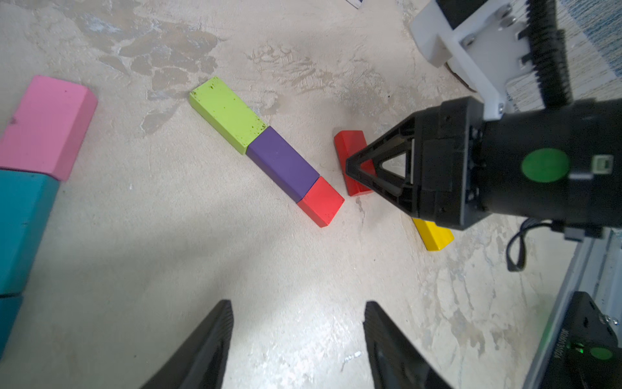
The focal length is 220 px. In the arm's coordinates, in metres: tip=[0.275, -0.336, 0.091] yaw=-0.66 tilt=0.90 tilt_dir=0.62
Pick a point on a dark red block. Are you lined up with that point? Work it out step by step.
Dark red block: at (351, 142)
Where the gripper would land if it went straight down: (267, 300)
Error right in the image ~ 0.077 m
Error up in the image ~ 0.137 m
Image right, in the arm's axes = (cos(yaw), sin(yaw)) = (cos(-0.66), sin(-0.66)) = (0.790, -0.613)
Image up, in the arm's axes = (-sin(yaw), cos(yaw)) = (0.613, 0.790)
Move = error right * image right + error up * image up = 0.077 * (0.790, -0.613) + 0.137 * (0.613, 0.790) = (0.145, 0.061) m
Goal = tip + move = (0.275, -0.336) + (0.145, 0.061) = (0.420, -0.275) m
Length of the move = sqrt(0.145**2 + 0.061**2) = 0.157 m
Lined up (within 0.02 m)? 0.157 >= 0.02, so no
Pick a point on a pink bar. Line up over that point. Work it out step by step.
Pink bar: at (52, 122)
Where the gripper would land if it went straight down: (267, 300)
Error right in the image ~ -0.148 m
Error up in the image ~ 0.101 m
Image right, in the arm's axes = (cos(yaw), sin(yaw)) = (cos(-0.66), sin(-0.66)) = (0.790, -0.613)
Image up, in the arm's axes = (-sin(yaw), cos(yaw)) = (0.613, 0.790)
Move = error right * image right + error up * image up = -0.148 * (0.790, -0.613) + 0.101 * (0.613, 0.790) = (-0.055, 0.171) m
Goal = tip + move = (0.275, -0.336) + (-0.055, 0.171) = (0.220, -0.165) m
Length of the move = sqrt((-0.055)**2 + 0.171**2) = 0.180 m
Lined up before moving (within 0.02 m)? 0.180 >= 0.02, so no
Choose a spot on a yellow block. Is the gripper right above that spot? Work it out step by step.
Yellow block: at (437, 237)
Where the gripper would land if it went straight down: (267, 300)
Error right in the image ~ 0.175 m
Error up in the image ~ 0.052 m
Image right, in the arm's axes = (cos(yaw), sin(yaw)) = (cos(-0.66), sin(-0.66)) = (0.790, -0.613)
Image up, in the arm's axes = (-sin(yaw), cos(yaw)) = (0.613, 0.790)
Move = error right * image right + error up * image up = 0.175 * (0.790, -0.613) + 0.052 * (0.613, 0.790) = (0.170, -0.066) m
Goal = tip + move = (0.275, -0.336) + (0.170, -0.066) = (0.445, -0.402) m
Length of the move = sqrt(0.170**2 + (-0.066)**2) = 0.182 m
Lined up (within 0.02 m)? 0.182 >= 0.02, so no
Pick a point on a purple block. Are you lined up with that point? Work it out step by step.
Purple block: at (270, 151)
Where the gripper would land if it went straight down: (267, 300)
Error right in the image ~ -0.006 m
Error up in the image ~ 0.108 m
Image right, in the arm's axes = (cos(yaw), sin(yaw)) = (cos(-0.66), sin(-0.66)) = (0.790, -0.613)
Image up, in the arm's axes = (-sin(yaw), cos(yaw)) = (0.613, 0.790)
Move = error right * image right + error up * image up = -0.006 * (0.790, -0.613) + 0.108 * (0.613, 0.790) = (0.061, 0.089) m
Goal = tip + move = (0.275, -0.336) + (0.061, 0.089) = (0.336, -0.247) m
Length of the move = sqrt(0.061**2 + 0.089**2) = 0.108 m
Lined up (within 0.02 m)? 0.108 >= 0.02, so no
